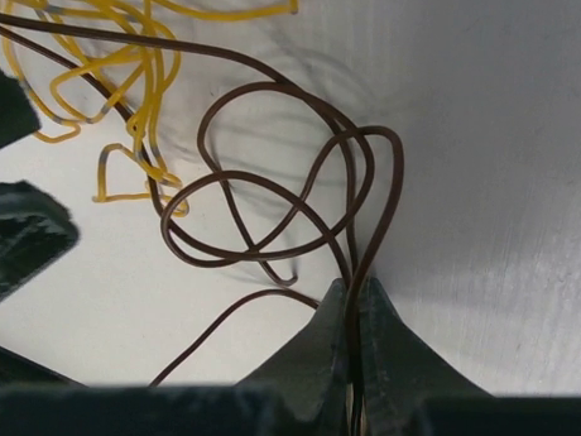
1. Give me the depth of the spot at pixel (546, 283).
The depth is 11.6 centimeters.
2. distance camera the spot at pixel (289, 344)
Looks like 9.6 centimeters.
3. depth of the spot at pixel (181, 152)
Roughly 14.7 centimeters.
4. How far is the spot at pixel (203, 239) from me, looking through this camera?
The spot at pixel (203, 239) sits about 16.7 centimeters away.
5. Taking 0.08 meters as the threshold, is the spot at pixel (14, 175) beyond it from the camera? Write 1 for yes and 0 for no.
1
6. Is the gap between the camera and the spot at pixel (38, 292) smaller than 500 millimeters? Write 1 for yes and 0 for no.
1
